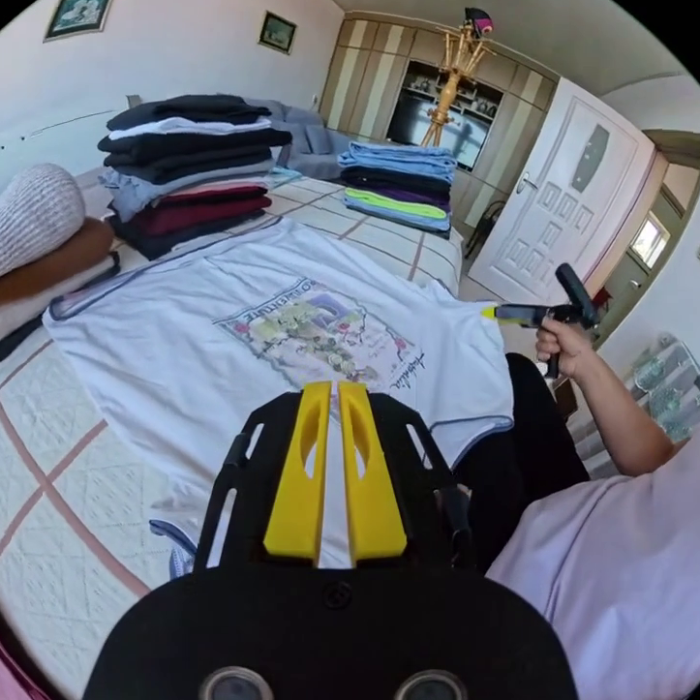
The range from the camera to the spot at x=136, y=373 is 0.321 metres.
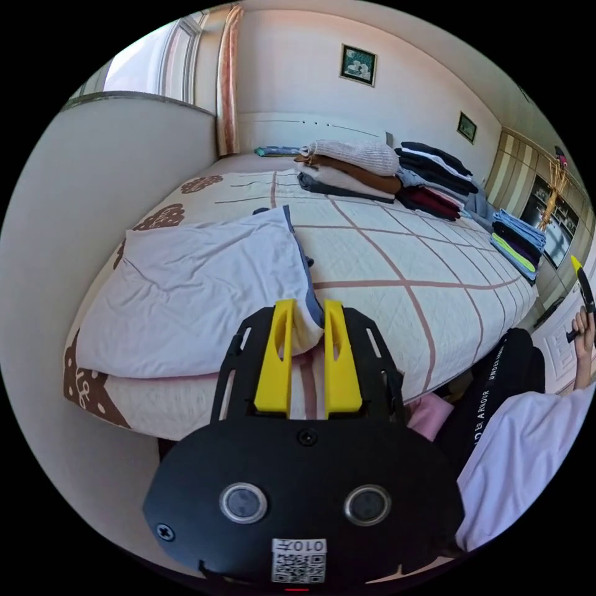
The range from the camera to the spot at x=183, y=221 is 0.456 metres.
